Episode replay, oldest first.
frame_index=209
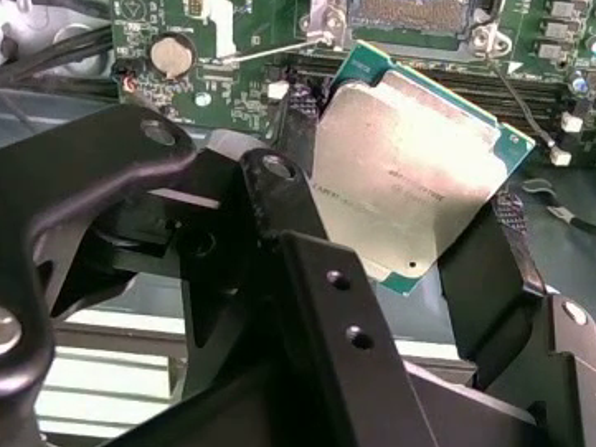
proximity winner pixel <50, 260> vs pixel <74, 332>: Pixel <50, 260>.
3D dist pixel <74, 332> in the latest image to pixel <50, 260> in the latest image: 159mm.
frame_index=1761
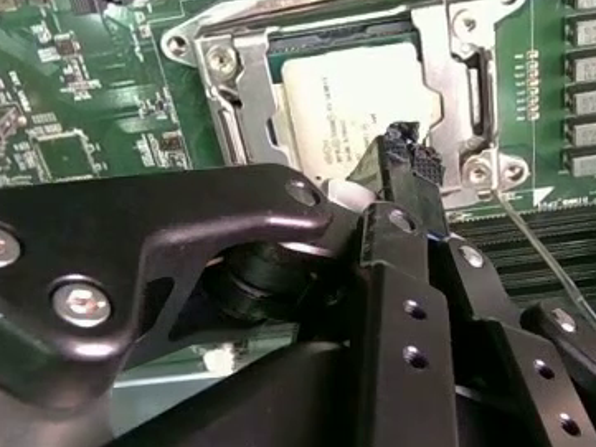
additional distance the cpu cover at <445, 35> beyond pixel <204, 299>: 64mm.
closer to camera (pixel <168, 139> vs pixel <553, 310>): Pixel <553, 310>.
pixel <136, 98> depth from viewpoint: 199mm.
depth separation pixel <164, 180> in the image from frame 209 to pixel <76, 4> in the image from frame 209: 229mm.
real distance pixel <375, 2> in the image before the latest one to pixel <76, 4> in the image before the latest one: 151mm.
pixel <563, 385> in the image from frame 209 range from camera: 92mm.
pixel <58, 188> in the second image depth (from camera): 86mm.
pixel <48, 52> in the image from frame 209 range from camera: 344mm.
